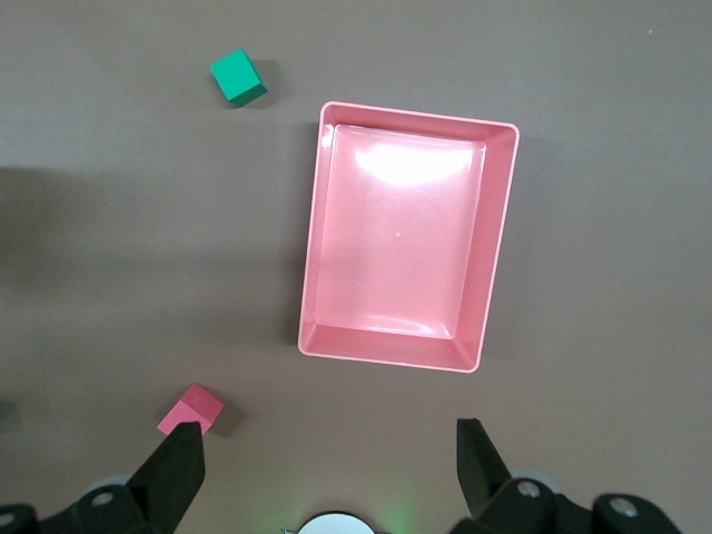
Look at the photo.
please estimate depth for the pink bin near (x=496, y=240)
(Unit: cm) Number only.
54.1

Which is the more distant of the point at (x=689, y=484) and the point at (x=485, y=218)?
point at (x=689, y=484)

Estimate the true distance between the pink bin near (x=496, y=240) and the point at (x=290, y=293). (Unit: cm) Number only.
30.8

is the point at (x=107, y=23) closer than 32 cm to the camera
nope

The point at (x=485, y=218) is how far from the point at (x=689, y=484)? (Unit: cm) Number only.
58.4

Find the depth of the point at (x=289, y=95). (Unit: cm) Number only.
60.1

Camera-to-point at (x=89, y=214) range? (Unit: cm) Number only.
63.4

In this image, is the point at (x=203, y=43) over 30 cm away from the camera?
yep

